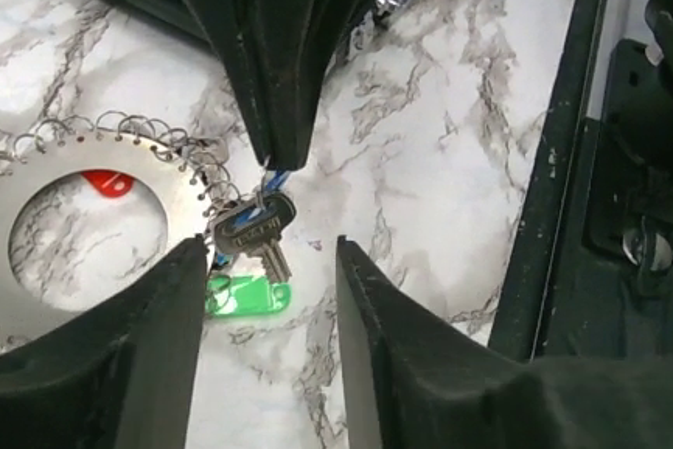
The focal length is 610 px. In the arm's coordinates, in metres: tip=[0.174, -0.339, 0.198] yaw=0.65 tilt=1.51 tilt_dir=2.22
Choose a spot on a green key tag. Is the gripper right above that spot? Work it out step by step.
Green key tag: pixel (232, 295)
Going straight down, the gripper lands at: (253, 437)
Offset right in the image ≈ -0.014 m
Offset up in the image ≈ 0.071 m
Image right, in the arm's axes = (cos(yaw), sin(yaw)) = (cos(0.65), sin(0.65)) = (0.796, 0.605)
Image up, in the arm's axes = (-sin(yaw), cos(yaw)) = (-0.605, 0.796)
Move = offset right × image right + offset up × image up = -0.014 × (0.796, 0.605) + 0.071 × (-0.605, 0.796) = (-0.054, 0.048) m
Goal = tip + move = (0.174, -0.339) + (-0.054, 0.048) = (0.120, -0.291) m
Length of the move = √((-0.054)² + 0.048²) = 0.072 m
Lined up (within 0.02 m)? 0.072 ≥ 0.02, so no
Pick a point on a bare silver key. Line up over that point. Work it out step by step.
Bare silver key: pixel (249, 230)
Going straight down, the gripper lands at: (253, 437)
Offset right in the image ≈ -0.005 m
Offset up in the image ≈ 0.018 m
Image right, in the arm's axes = (cos(yaw), sin(yaw)) = (cos(0.65), sin(0.65)) = (0.796, 0.605)
Image up, in the arm's axes = (-sin(yaw), cos(yaw)) = (-0.605, 0.796)
Move = offset right × image right + offset up × image up = -0.005 × (0.796, 0.605) + 0.018 × (-0.605, 0.796) = (-0.015, 0.011) m
Goal = tip + move = (0.174, -0.339) + (-0.015, 0.011) = (0.159, -0.328) m
Length of the move = √((-0.015)² + 0.011²) = 0.019 m
Lined up before the move (within 0.02 m)? 0.019 < 0.02, so yes
